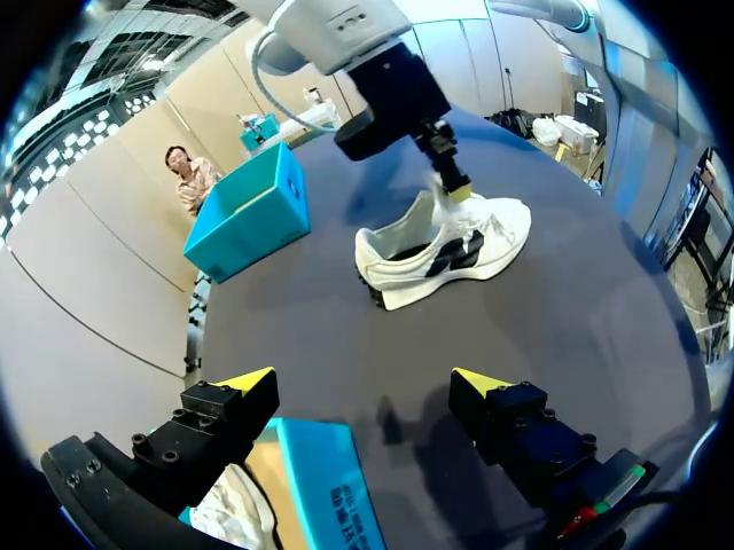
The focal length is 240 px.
Give me the depth of the spot at [517, 112].
A) 273 cm
B) 462 cm
C) 161 cm
D) 782 cm
Answer:
C)
Measure the straight-line distance from the spot at [407, 303] to the spot at [517, 112].
A) 538 cm
B) 257 cm
Answer:
B)
What's the distance to the spot at [231, 185] from the camera position?
A) 155 cm
B) 71 cm
Answer:
B)
